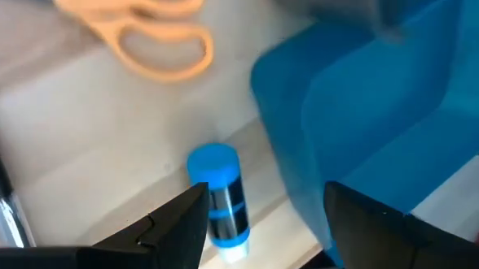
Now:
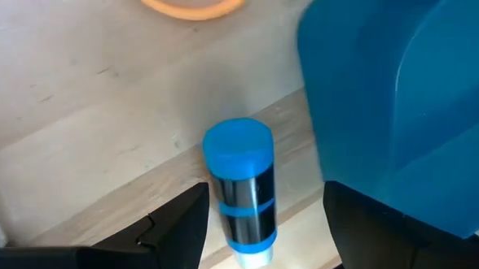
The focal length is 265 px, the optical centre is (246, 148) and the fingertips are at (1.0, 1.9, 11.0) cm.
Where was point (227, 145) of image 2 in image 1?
[204, 165]
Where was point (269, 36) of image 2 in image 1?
[230, 84]
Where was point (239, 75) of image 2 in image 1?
[210, 113]
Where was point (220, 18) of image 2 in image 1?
[195, 76]
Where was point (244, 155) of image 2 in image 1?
[217, 172]
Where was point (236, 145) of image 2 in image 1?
[211, 164]
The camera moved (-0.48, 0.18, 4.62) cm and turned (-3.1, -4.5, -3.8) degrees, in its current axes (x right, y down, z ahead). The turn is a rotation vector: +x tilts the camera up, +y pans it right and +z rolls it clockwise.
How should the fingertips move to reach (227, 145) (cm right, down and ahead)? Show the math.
Same point in image 1: (204, 165)
Lens distortion: small
Without the rotation = (204, 165) rotated by (3.1, 4.5, 3.8) degrees = (225, 148)
Shift in y = 148 - 145 = 3 px, too small to triangulate
Estimated depth: about 11.8 cm
Right of the camera = (x - centre x) * depth / focal length = (227 - 246) * 11.8 / 265 = -0.8 cm
Down from the camera = (y - centre y) * depth / focal length = (145 - 148) * 11.8 / 265 = -0.1 cm
Offset = (right, down, depth) - fingertips = (-0.8, -0.1, 11.8) - (1.0, 1.9, 11.0) = (-1.8, -2.0, 0.8) cm
Between the fingers? maybe
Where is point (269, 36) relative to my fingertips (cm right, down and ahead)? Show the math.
Same point in image 1: (230, 84)
Lens distortion: small
Without the rotation = (230, 84) rotated by (3.1, 4.5, 3.8) degrees = (256, 68)
Shift in y = 68 - 36 = 32 px
Pixels from centre = 68 - 148 = -80 px
Depth = (focal length * move down - pixels from centre * move ahead) / shift = (265 * 0.18 - (-80) * 4.62) / 32 = (47.7 - (-369.6)) / 32 = 417.3 / 32 = 13.0 cm
Right of the camera = (x - centre x) * depth / focal length = (269 - 246) * 13.0 / 265 = 1.1 cm
Down from the camera = (y - centre y) * depth / focal length = (36 - 148) * 13.0 / 265 = -5.5 cm
Offset = (right, down, depth) - fingertips = (1.1, -5.5, 13.0) - (1.0, 1.9, 11.0) = (0.1, -7.4, 2.0) cm
Between the fingers? no
